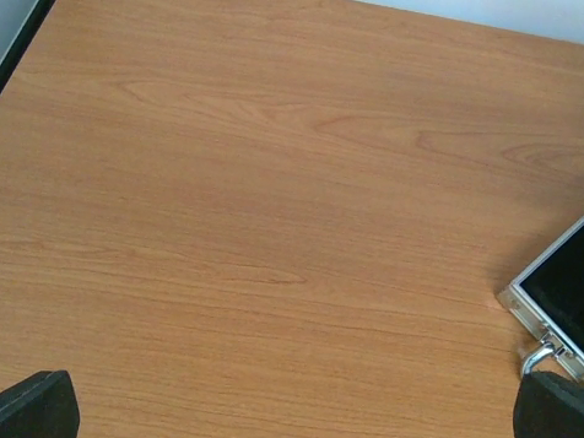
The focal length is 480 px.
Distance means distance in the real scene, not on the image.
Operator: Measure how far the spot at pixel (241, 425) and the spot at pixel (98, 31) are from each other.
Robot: 43.1 centimeters.
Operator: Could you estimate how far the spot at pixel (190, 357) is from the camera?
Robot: 36.6 centimeters.
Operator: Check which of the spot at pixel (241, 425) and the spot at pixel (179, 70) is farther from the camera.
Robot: The spot at pixel (179, 70).
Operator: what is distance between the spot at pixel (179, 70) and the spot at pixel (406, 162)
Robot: 25.4 centimeters.
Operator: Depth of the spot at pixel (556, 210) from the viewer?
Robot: 46.9 centimeters.
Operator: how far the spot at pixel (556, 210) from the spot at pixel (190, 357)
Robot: 37.1 centimeters.
